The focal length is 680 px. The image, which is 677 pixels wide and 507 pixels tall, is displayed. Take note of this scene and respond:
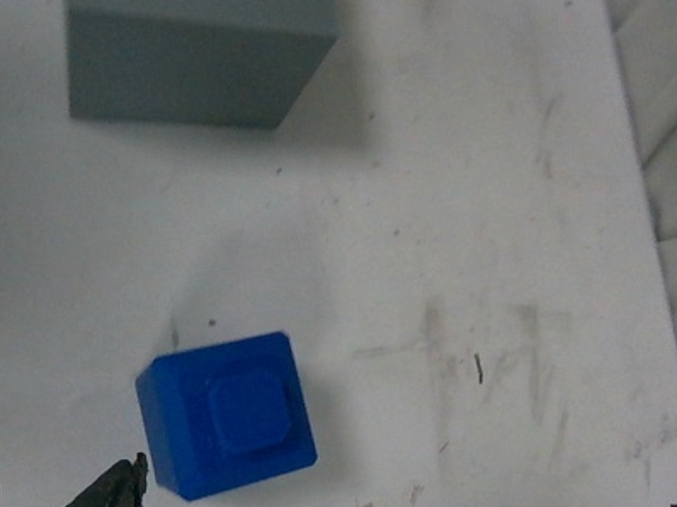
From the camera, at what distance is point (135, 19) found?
8.73 inches

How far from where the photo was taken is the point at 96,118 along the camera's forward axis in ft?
0.94

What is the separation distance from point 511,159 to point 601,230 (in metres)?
0.07

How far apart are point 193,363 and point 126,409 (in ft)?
0.25

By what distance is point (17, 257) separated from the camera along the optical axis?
26.4 centimetres

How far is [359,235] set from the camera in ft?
1.06

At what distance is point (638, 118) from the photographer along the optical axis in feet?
1.30

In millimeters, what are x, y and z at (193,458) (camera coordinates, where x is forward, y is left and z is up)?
(198, 44, -61)

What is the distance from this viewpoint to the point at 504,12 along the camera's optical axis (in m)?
0.39

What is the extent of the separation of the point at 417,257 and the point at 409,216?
0.068 ft

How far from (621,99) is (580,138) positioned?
45mm

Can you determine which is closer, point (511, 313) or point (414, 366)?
point (414, 366)

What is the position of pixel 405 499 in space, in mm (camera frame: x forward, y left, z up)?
(298, -30, -111)

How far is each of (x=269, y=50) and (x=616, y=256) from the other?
23.4 cm

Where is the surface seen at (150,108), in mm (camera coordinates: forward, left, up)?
(284, 77, 59)

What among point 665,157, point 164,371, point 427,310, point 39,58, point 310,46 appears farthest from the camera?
point 665,157

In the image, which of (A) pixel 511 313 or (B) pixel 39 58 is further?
(A) pixel 511 313

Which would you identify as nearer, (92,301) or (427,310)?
(92,301)

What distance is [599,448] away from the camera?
343 mm

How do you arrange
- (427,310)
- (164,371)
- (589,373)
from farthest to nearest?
(589,373)
(427,310)
(164,371)

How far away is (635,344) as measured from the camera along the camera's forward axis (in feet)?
1.21

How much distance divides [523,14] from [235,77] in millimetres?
207

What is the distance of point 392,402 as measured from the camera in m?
0.31
